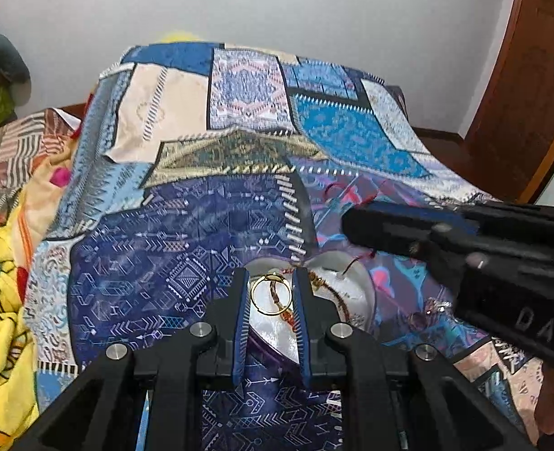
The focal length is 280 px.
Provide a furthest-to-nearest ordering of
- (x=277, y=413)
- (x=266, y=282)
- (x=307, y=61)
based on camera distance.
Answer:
(x=307, y=61) → (x=266, y=282) → (x=277, y=413)

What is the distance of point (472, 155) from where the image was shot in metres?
1.726

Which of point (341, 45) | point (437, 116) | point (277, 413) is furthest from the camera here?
point (437, 116)

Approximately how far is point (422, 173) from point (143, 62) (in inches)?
24.27

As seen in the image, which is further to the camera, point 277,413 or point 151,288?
point 151,288

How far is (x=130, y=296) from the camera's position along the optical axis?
7.06 inches

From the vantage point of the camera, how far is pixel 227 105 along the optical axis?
509mm

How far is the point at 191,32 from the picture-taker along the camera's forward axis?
102.2 centimetres

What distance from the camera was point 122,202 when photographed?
23.5 cm

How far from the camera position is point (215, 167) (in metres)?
0.286

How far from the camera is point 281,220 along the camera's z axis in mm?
243

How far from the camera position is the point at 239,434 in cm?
13.0

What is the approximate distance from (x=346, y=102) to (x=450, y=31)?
1.443 m

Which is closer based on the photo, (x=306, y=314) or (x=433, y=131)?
(x=306, y=314)

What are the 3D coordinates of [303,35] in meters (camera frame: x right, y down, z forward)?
(0.138, -0.942, 1.154)

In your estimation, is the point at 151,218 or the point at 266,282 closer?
the point at 266,282

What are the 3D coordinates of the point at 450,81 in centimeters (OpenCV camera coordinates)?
(123.9, -98.8, 148.7)

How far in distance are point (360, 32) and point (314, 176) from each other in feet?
4.511

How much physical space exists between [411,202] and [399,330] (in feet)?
0.522

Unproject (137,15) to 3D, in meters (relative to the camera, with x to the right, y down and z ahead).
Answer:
(-0.637, -0.944, 0.874)

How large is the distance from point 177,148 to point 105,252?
0.775 feet

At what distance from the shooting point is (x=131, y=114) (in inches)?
15.72

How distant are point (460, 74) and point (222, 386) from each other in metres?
2.211
